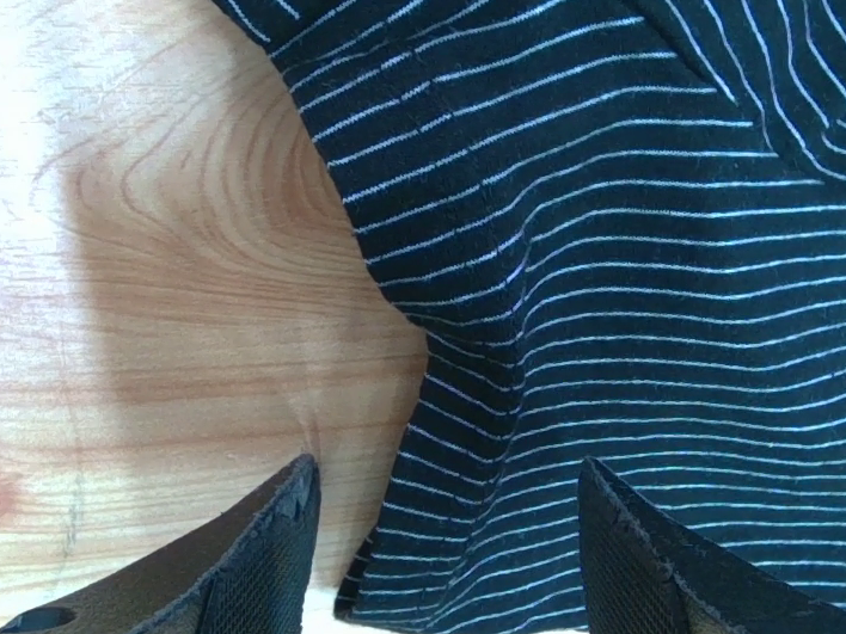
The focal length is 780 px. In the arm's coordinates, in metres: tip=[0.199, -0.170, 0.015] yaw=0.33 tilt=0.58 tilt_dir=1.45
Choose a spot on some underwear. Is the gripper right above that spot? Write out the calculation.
Underwear: at (789, 209)
Spot straight below the gripper: (436, 461)
Gap right in the image ≈ 0.073 m
Gap up in the image ≈ 0.048 m
Image right, in the arm's axes = (cos(yaw), sin(yaw)) = (cos(0.33), sin(0.33)) = (0.946, 0.324)
Image up, in the arm's axes = (-sin(yaw), cos(yaw)) = (-0.324, 0.946)
Move = gap right × image right + gap up × image up = 0.073 × (0.946, 0.324) + 0.048 × (-0.324, 0.946) = (0.054, 0.069) m
Goal = tip + move = (0.199, -0.170) + (0.054, 0.069) = (0.253, -0.101) m
Distance to move = √(0.054² + 0.069²) = 0.088 m
Lined up (within 0.02 m)? 0.088 ≥ 0.02, so no
